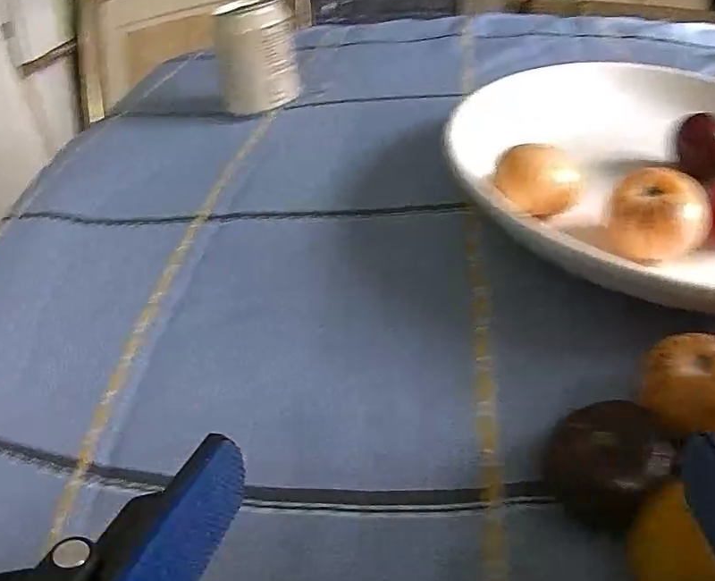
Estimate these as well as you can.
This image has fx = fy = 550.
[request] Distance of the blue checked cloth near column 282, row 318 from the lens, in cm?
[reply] 24.2 centimetres.
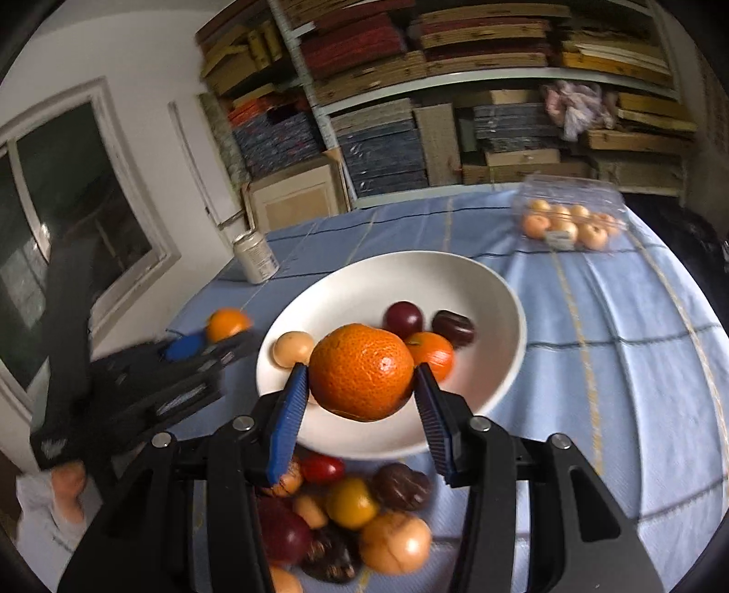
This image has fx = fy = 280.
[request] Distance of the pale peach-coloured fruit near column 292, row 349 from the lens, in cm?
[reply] 26.8 centimetres.
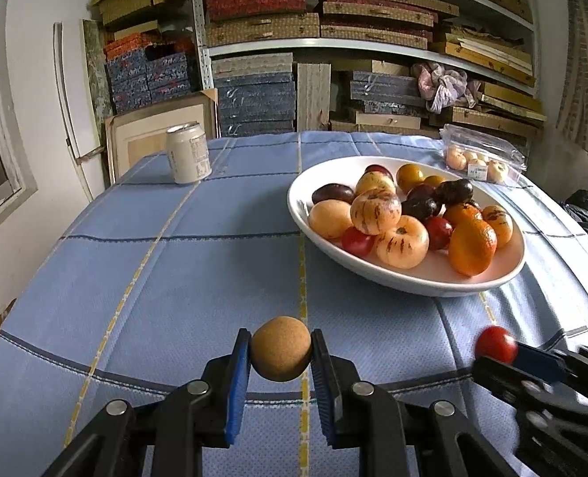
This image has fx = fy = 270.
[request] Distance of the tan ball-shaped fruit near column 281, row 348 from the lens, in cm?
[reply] 9.7 centimetres.
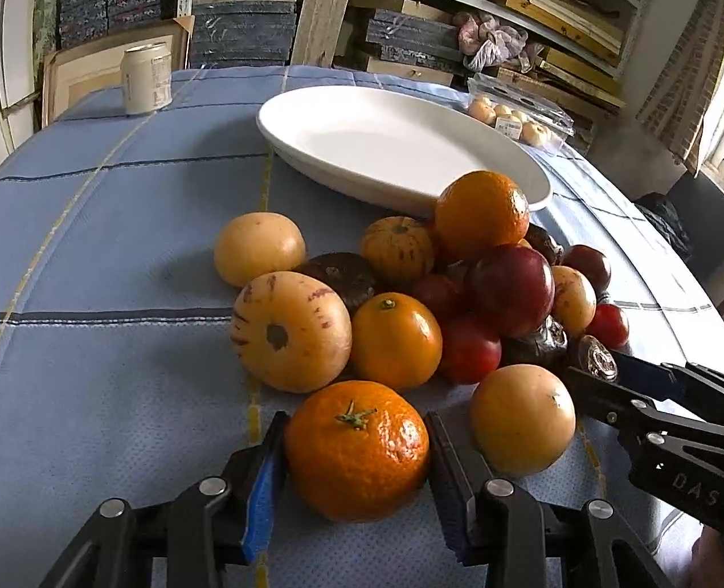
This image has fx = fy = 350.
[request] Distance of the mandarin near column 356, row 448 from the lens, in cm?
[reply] 8.6 centimetres.
